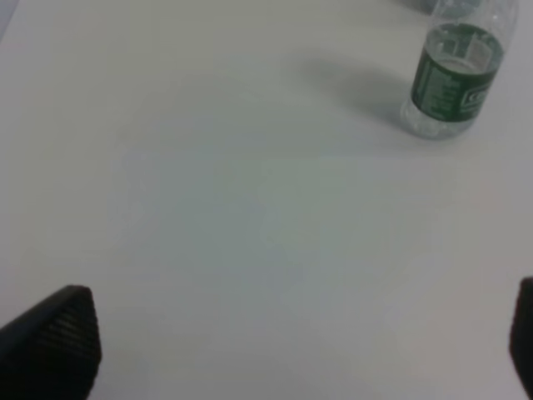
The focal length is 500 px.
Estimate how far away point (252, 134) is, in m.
0.45
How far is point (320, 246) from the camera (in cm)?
38.0
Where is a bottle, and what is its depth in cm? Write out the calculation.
Position in the image: (454, 83)
Endpoints: (421, 53), (495, 76)
Apparent size = sqrt((495 - 421)^2 + (76 - 53)^2) = 77 px
Actual size: about 5.7 cm
Depth = focal length * actual size / apparent size = 500 * 5.7 / 77 = 37.0 cm
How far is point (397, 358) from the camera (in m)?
0.33
